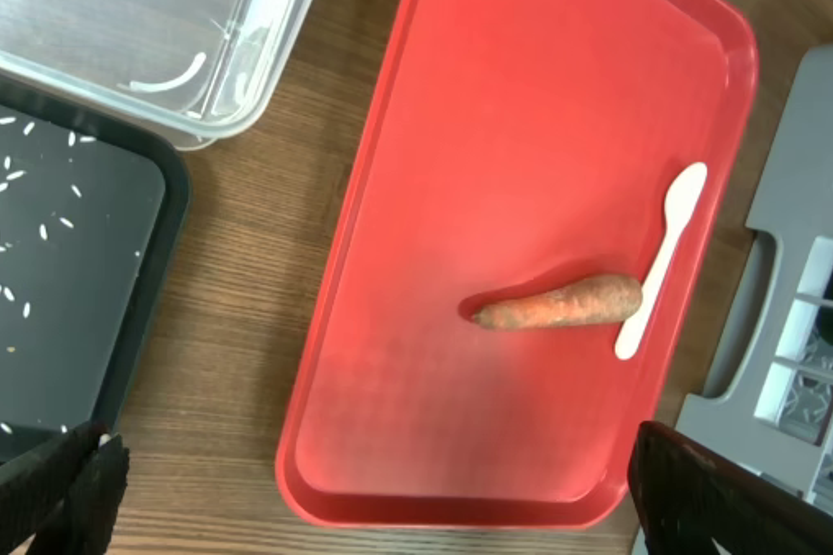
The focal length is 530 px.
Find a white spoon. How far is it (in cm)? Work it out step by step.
Pixel: (688, 187)
Endpoints: (618, 356), (696, 162)
Span in the image = sqrt((696 - 618)**2 + (356 - 162)**2) = 209 px
Physical span ~ 15.7 cm
Distance from the camera = focal length * physical span / span in the image = 530 * 15.7 / 209 = 39.8 cm
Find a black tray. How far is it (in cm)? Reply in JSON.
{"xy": [79, 347], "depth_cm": 26.1}
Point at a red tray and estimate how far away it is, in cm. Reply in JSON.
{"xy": [567, 85], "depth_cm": 35.0}
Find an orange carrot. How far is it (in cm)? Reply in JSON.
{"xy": [599, 300], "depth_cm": 35.5}
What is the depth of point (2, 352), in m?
0.248
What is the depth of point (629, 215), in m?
0.391
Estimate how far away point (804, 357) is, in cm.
39.9
